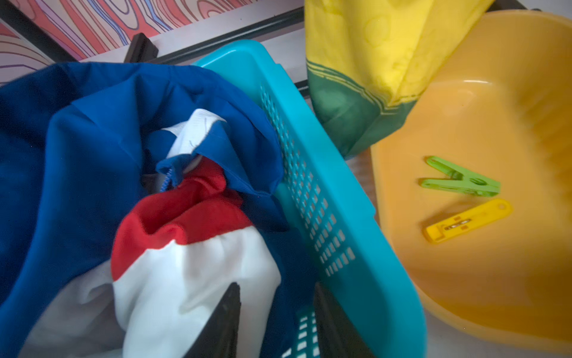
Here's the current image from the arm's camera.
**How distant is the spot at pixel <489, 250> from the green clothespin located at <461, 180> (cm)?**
5.8 centimeters.

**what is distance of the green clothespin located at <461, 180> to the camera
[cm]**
18.6 centimeters.

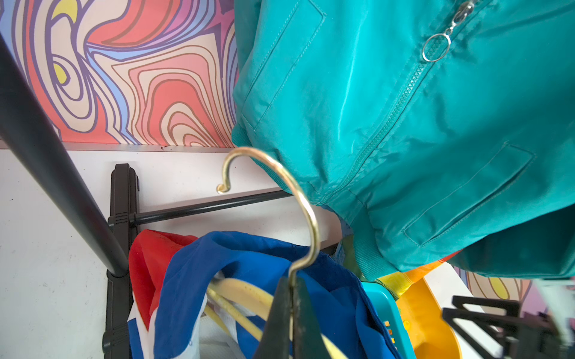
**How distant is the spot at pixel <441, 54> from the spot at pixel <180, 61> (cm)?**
43.0 centimeters.

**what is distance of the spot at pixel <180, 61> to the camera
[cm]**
39.8 centimeters.

